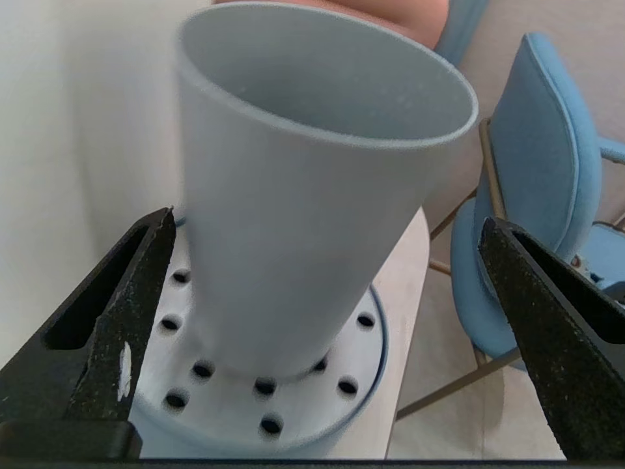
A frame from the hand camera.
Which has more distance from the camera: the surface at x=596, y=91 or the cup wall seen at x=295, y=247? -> The surface at x=596, y=91
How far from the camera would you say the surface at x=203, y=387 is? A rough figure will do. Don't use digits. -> Six inches
